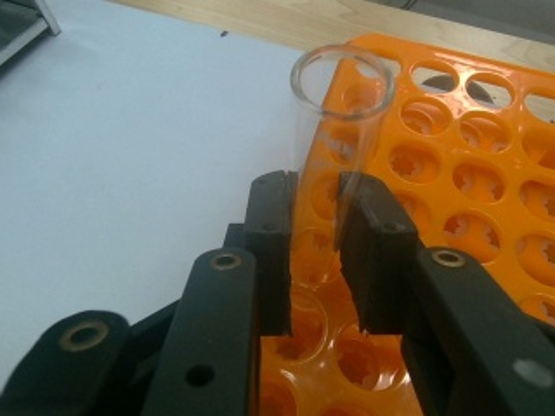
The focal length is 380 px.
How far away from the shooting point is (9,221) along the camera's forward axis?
17.6 centimetres

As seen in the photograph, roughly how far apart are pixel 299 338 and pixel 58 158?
0.538 ft

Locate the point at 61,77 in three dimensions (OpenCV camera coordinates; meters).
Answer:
(-0.126, -0.077, 0.222)

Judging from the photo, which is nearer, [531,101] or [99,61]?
[531,101]

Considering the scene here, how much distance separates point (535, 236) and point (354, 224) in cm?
7.1

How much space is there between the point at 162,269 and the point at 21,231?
6.9 centimetres

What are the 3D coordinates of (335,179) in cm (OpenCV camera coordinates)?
(1.2, -0.6, 7.8)

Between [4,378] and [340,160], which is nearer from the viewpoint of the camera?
[340,160]

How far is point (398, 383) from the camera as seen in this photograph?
0.314 feet

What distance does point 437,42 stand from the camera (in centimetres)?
26.5

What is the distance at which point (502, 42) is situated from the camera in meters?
0.27

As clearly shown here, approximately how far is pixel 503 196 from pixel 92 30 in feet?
0.83

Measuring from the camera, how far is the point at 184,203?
0.18m

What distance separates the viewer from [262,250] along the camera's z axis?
7.8 centimetres

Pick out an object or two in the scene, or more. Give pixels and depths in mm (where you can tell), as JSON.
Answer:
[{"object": "orange rack", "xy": [529, 198], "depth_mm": 127}, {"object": "glass tube", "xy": [333, 122]}]

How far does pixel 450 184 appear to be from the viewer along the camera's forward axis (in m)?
0.13

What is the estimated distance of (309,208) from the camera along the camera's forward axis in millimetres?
85

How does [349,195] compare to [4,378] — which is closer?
[349,195]
